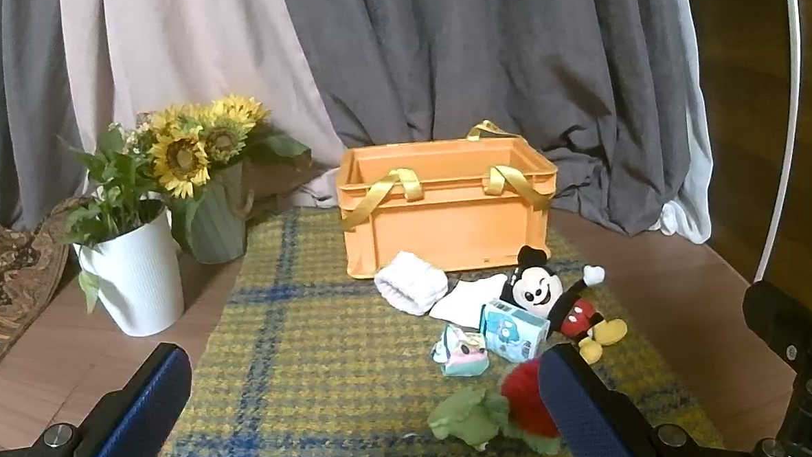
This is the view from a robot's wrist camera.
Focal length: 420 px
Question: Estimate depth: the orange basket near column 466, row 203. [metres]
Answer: The camera is 0.533 m from the orange basket near column 466, row 203.

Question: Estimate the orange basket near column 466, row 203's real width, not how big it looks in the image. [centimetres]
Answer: It measures about 28.4 cm.

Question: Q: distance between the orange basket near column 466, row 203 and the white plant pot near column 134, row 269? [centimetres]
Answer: My estimate is 42.8 cm.

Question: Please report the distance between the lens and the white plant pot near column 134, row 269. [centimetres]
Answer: Depth: 46.7 cm.

